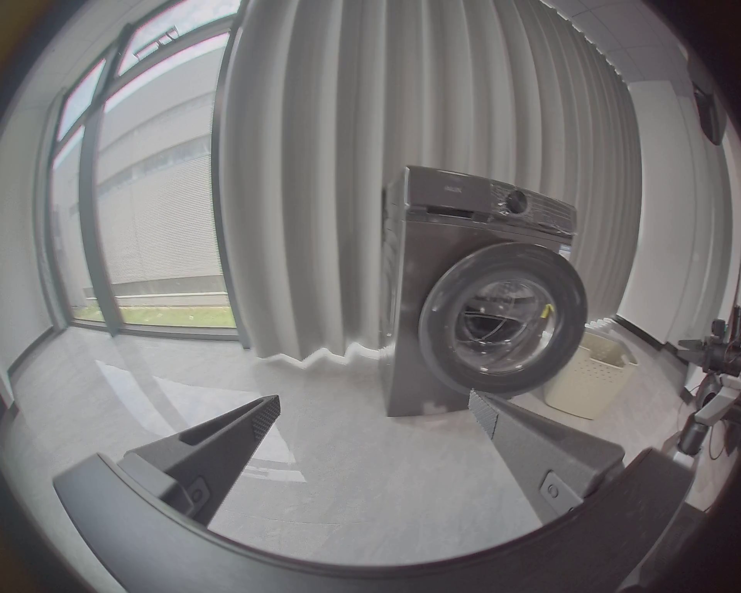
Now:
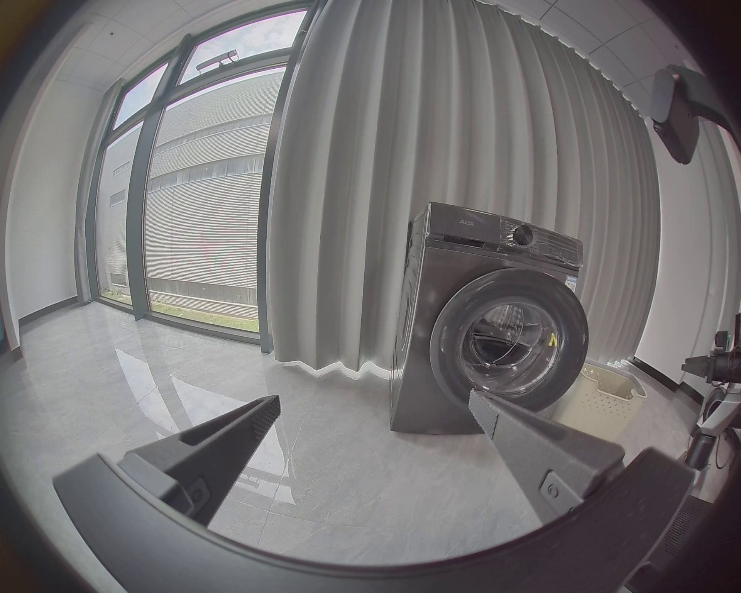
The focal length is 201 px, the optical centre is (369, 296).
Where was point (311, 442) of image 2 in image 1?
[308, 440]
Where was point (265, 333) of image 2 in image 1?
[242, 329]
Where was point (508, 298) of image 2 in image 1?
[501, 273]
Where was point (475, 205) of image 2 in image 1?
[454, 167]
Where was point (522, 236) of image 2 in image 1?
[516, 204]
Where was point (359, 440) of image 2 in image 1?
[356, 431]
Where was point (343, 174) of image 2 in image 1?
[302, 142]
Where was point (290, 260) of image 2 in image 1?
[254, 247]
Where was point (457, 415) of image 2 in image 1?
[452, 395]
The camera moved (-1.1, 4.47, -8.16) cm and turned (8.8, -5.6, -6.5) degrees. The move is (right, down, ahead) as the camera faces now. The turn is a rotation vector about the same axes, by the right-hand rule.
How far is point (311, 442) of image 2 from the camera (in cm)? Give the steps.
Match in image 1: (308, 440)
Lens distortion: too large to triangulate
Depth by eye ≈ 62.9 cm
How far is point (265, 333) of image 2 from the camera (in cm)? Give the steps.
Match in image 1: (242, 329)
Lens distortion: too large to triangulate
Depth by eye ≈ 111.2 cm
